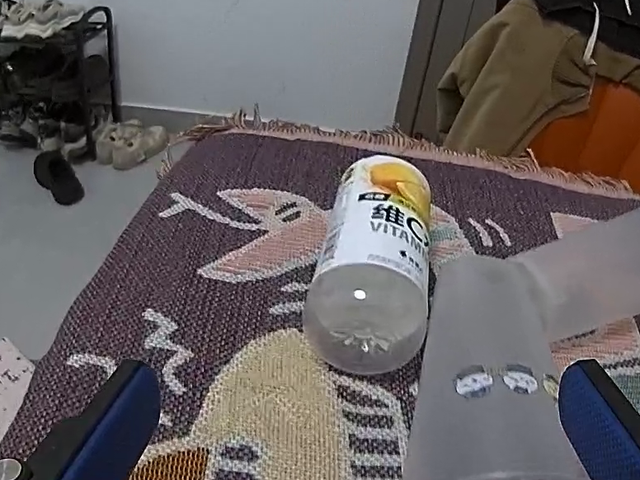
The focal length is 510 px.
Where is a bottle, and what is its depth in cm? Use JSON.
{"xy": [377, 265], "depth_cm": 24.6}
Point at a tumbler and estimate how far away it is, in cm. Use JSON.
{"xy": [632, 261], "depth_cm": 29.1}
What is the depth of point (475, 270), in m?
0.266
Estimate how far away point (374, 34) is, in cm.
155.8
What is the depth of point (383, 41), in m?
1.569
